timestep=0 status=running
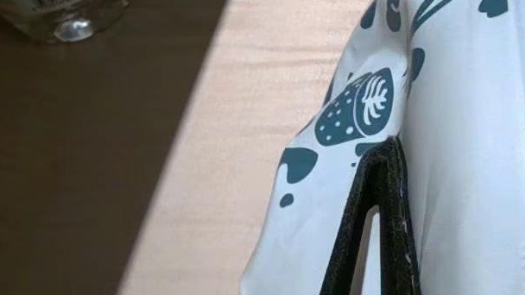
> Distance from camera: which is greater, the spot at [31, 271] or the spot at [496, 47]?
The spot at [31, 271].
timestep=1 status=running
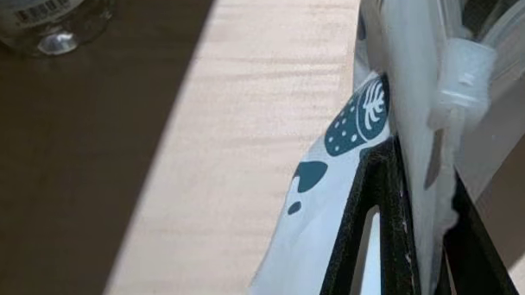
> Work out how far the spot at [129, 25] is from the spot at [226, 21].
0.054m.
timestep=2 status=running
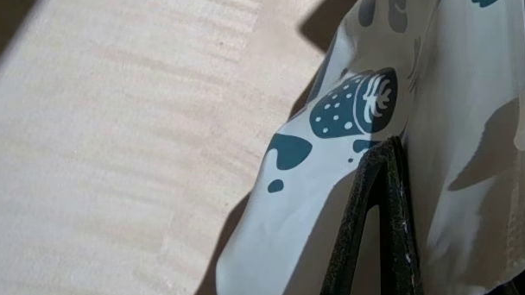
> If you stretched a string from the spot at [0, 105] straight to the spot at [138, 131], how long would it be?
0.048m.
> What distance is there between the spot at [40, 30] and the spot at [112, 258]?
0.094m.
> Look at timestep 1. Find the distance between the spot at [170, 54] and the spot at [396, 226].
0.234m.
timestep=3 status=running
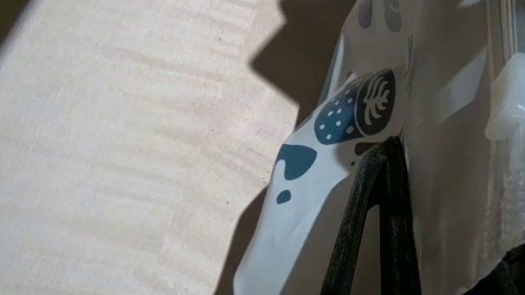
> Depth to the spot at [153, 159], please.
0.221m.
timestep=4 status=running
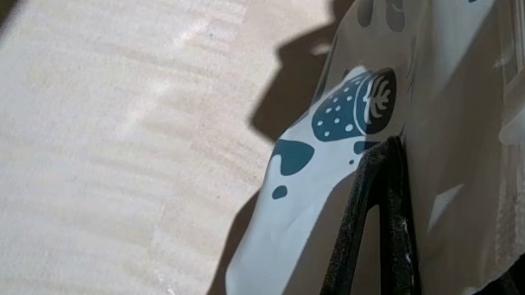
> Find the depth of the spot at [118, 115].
0.226m.
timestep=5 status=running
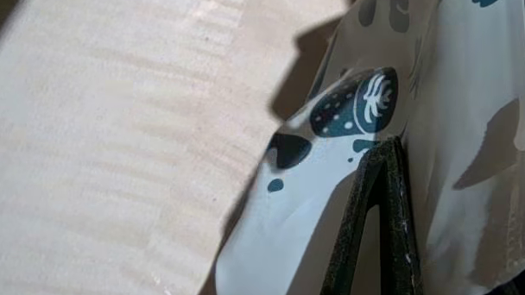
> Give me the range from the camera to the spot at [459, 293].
0.077m.
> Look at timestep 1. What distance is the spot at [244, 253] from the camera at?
0.237m.
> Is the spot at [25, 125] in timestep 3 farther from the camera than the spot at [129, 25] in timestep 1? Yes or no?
No.
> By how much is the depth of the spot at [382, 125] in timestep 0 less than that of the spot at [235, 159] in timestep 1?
0.135m.
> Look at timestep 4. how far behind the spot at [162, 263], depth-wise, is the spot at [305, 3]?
0.055m.
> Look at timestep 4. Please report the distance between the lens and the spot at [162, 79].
0.235m.
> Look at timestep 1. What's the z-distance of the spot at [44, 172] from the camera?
0.283m.
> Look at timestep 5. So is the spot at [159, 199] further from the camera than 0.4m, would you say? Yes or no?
No.
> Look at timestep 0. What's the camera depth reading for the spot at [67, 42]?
0.318m.
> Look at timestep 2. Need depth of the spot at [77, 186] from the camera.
0.215m.
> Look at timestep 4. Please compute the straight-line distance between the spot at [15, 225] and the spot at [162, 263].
0.050m.
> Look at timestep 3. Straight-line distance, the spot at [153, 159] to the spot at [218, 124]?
0.029m.
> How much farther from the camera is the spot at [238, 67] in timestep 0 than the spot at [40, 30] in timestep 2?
0.052m.
